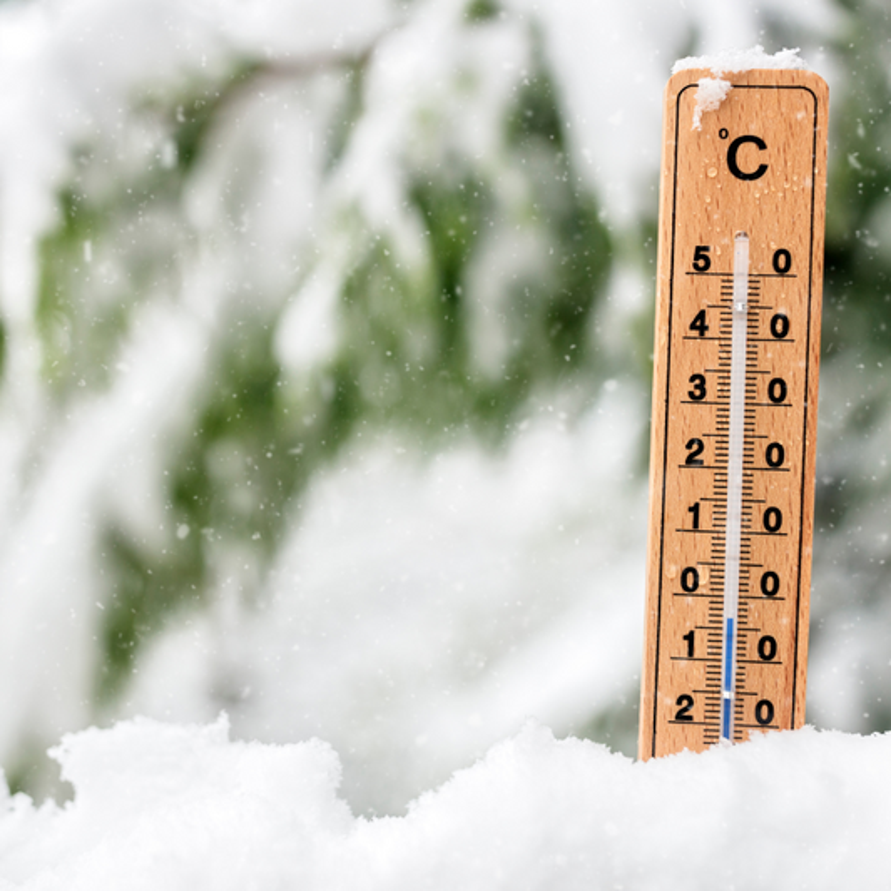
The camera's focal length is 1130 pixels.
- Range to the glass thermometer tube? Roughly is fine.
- about 28 centimetres
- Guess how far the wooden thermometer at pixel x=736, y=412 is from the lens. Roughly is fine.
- about 28 centimetres
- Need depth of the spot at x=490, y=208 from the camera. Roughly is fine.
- about 32 centimetres
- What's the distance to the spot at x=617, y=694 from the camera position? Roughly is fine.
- about 32 centimetres
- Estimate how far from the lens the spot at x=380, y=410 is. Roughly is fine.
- about 32 centimetres
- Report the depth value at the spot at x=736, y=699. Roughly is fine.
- about 28 centimetres
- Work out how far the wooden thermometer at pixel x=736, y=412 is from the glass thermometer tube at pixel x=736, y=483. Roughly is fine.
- about 2 centimetres
